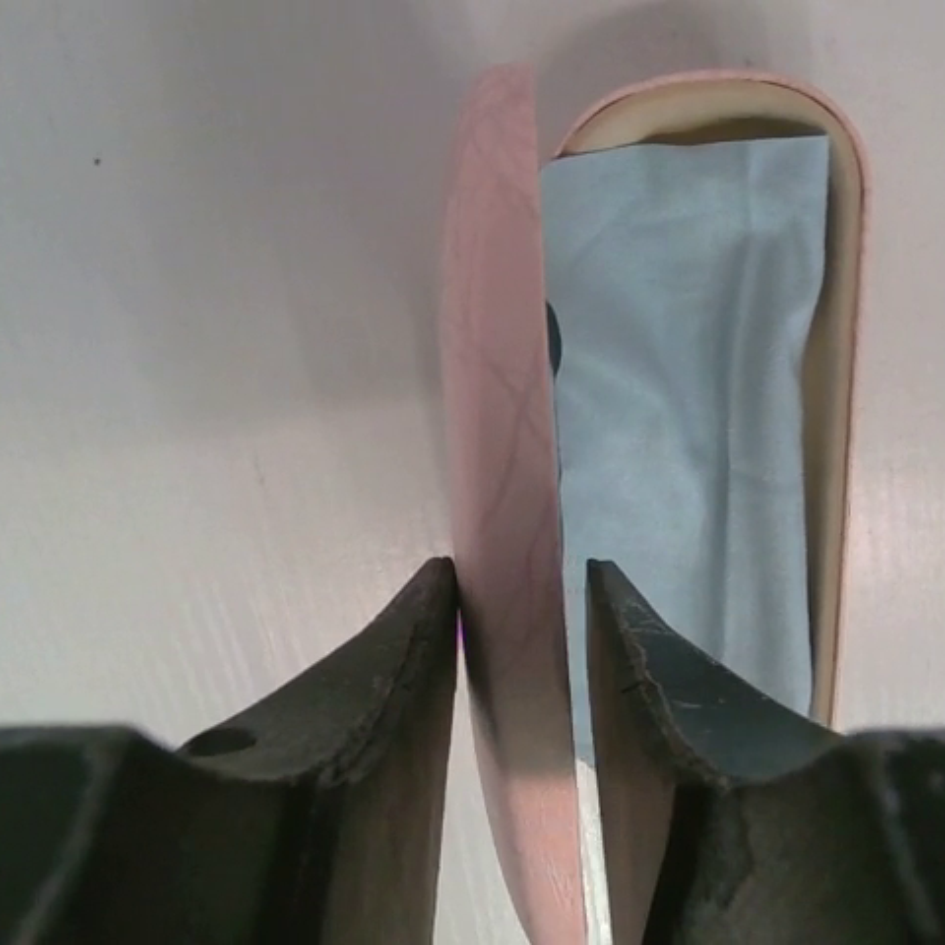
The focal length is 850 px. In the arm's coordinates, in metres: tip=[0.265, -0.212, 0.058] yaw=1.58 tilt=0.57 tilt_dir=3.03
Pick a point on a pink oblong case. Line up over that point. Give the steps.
Pink oblong case: at (695, 107)
Going straight down, the gripper lands at: (520, 578)
Gap right in the image ≈ 0.039 m
Gap up in the image ≈ 0.081 m
Image right, in the arm's axes = (cos(yaw), sin(yaw)) = (cos(1.58), sin(1.58)) = (-0.009, 1.000)
Image up, in the arm's axes = (-sin(yaw), cos(yaw)) = (-1.000, -0.009)
Move = gap right · image right + gap up · image up = 0.039 · (-0.009, 1.000) + 0.081 · (-1.000, -0.009) = (-0.081, 0.038) m
Target = tip + move = (0.265, -0.212) + (-0.081, 0.038) = (0.184, -0.174) m
Distance to move = √((-0.081)² + 0.038²) = 0.089 m
Already lined up (within 0.02 m)? 0.089 ≥ 0.02, so no
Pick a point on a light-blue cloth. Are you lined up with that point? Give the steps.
Light-blue cloth: at (684, 227)
Going straight down, the gripper lands at: (520, 578)
Gap right in the image ≈ 0.038 m
Gap up in the image ≈ 0.058 m
Image right, in the arm's axes = (cos(yaw), sin(yaw)) = (cos(1.58), sin(1.58)) = (-0.009, 1.000)
Image up, in the arm's axes = (-sin(yaw), cos(yaw)) = (-1.000, -0.009)
Move = gap right · image right + gap up · image up = 0.038 · (-0.009, 1.000) + 0.058 · (-1.000, -0.009) = (-0.058, 0.037) m
Target = tip + move = (0.265, -0.212) + (-0.058, 0.037) = (0.207, -0.175) m
Distance to move = √((-0.058)² + 0.037²) = 0.069 m
Lined up (within 0.02 m)? 0.069 ≥ 0.02, so no
